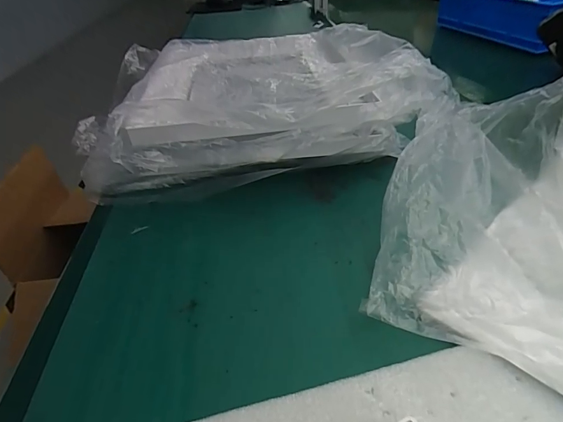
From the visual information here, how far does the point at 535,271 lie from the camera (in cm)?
24.4

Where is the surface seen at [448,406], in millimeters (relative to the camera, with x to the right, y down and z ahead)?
(89, 104, 188)

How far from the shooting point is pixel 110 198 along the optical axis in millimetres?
373

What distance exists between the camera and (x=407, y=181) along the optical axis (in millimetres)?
280

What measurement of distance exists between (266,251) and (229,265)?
3.4cm

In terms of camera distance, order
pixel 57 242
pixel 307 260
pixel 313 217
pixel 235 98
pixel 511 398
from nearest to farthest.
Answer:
pixel 511 398 → pixel 307 260 → pixel 313 217 → pixel 235 98 → pixel 57 242

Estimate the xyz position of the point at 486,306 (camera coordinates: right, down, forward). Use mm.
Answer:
(125, 59, 217)

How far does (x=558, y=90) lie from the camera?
1.034ft

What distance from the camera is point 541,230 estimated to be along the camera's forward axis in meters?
0.274

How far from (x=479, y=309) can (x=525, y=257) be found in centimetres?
7.1

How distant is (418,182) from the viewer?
274 millimetres

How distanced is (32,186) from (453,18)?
1.259 meters

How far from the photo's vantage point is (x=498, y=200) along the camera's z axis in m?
0.301

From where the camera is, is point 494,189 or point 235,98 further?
point 235,98

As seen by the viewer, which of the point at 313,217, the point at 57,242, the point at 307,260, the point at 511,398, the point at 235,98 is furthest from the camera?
the point at 57,242

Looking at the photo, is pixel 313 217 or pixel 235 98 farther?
pixel 235 98

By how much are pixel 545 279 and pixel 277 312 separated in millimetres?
184

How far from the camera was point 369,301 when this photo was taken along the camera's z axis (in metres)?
0.231

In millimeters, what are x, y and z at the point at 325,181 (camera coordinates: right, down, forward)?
(46, -32, 375)

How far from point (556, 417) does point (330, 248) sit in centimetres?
17.5

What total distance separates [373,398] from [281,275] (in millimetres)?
116

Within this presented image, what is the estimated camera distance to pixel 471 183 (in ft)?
0.980

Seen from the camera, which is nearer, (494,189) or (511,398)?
(511,398)
